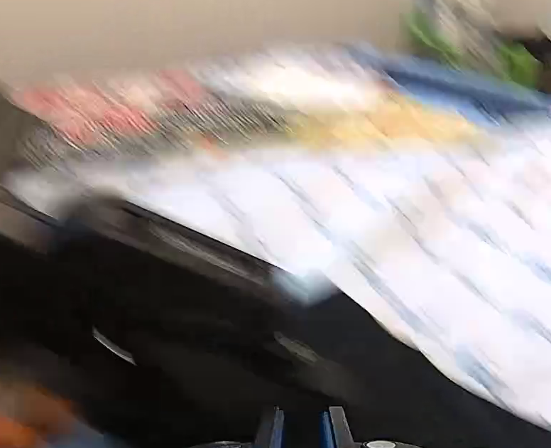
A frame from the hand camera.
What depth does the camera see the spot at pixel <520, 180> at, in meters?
0.617
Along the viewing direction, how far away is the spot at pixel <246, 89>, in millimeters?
1124
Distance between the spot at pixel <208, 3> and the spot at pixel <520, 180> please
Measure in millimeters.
1937
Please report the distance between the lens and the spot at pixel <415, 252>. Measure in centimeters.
44.9
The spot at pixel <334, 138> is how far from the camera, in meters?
0.896
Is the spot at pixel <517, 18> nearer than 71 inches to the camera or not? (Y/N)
N
